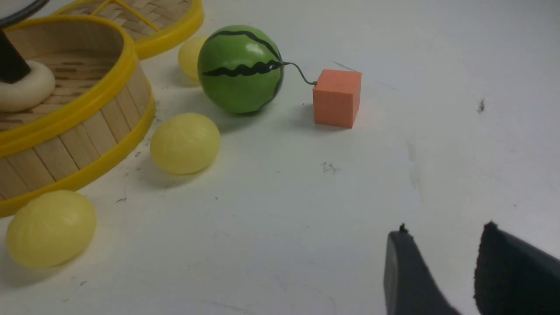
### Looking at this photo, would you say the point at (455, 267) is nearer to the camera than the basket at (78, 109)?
Yes.

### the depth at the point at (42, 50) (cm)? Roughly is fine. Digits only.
44

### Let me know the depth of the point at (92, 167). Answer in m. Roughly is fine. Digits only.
0.33

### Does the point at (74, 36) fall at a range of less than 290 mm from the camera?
No.

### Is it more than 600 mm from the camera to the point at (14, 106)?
No.

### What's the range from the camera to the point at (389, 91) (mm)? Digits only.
393

